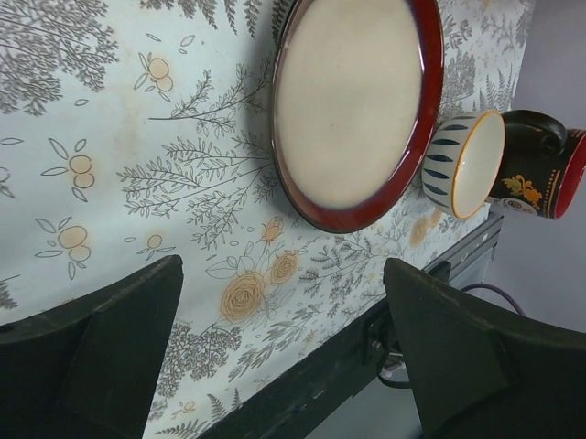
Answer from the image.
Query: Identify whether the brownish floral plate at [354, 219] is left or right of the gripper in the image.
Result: right
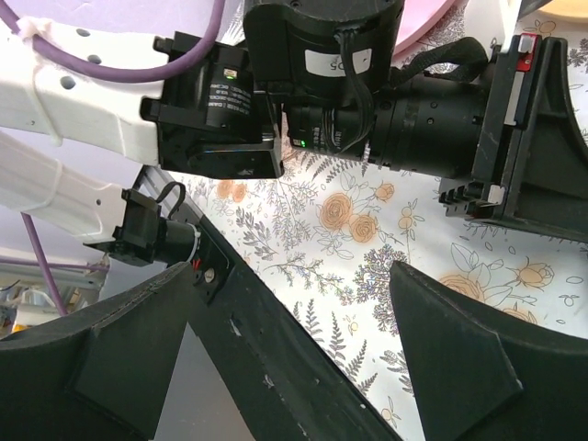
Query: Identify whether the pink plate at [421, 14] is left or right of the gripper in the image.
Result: right
